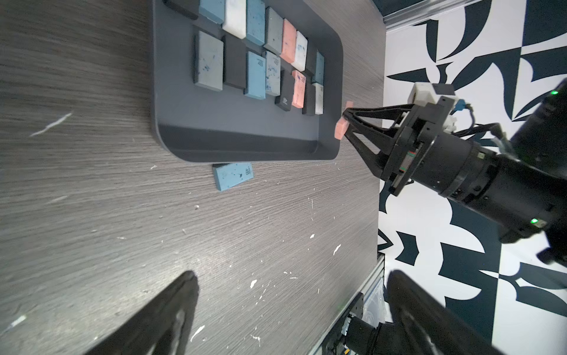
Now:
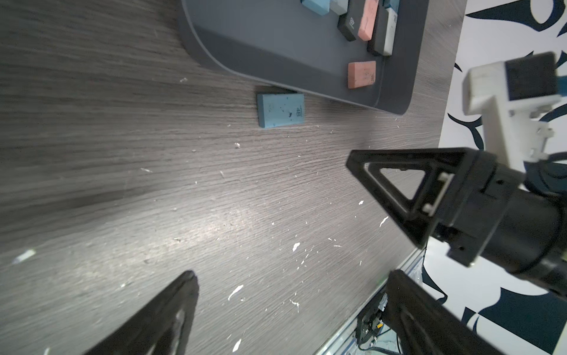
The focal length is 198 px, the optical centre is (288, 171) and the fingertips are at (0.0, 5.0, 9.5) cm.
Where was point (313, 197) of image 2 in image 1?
[266, 238]
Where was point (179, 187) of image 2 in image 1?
[148, 247]
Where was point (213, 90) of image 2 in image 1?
[177, 169]
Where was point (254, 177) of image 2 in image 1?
[212, 229]
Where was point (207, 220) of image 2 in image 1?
[171, 271]
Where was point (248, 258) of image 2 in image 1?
[208, 300]
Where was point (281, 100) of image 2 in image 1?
[232, 167]
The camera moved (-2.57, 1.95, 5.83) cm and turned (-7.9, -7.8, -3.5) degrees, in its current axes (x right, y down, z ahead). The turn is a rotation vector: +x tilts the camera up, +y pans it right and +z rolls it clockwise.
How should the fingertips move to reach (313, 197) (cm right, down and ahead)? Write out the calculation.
In image 1: (266, 238)
Lens distortion: small
Corrected for the turn = (266, 238) rotated by (7.9, 7.8, 3.5) degrees = (290, 208)
Parallax in x = 290 - 313 = -23 px
Pixels from centre = 290 - 288 = 2 px
Depth = (focal length · move right - pixels from centre · move ahead) / parallax = (198 · (-2.57) - 2 · 5.83) / (-23) = (-508.86 - 11.66) / (-23) = -520.52 / (-23) = 22.6 cm
Right of the camera ≈ 2.8 cm
Down from the camera ≈ 2.8 cm
From the fingertips = (right, down, depth) - fingertips = (2.8, 2.8, 22.6) - (0.0, 5.0, 9.5) = (2.8, -2.2, 13.1) cm
Would the fingertips close on that exact spot? no
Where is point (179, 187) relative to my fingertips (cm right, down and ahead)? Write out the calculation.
In image 1: (148, 247)
Lens distortion: small, but non-square pixels can throw off triangulation
Depth ≈ 13.4 cm
Right of the camera = (x - centre x) · depth / focal length = (179 - 288) · 13.4 / 198 = -7.4 cm
Down from the camera = (y - centre y) · depth / focal length = (187 - 171) · 13.4 / 198 = 1.1 cm
From the fingertips = (right, down, depth) - fingertips = (-7.4, 1.1, 13.4) - (0.0, 5.0, 9.5) = (-7.4, -3.9, 3.9) cm
Would the fingertips close on that exact spot? no
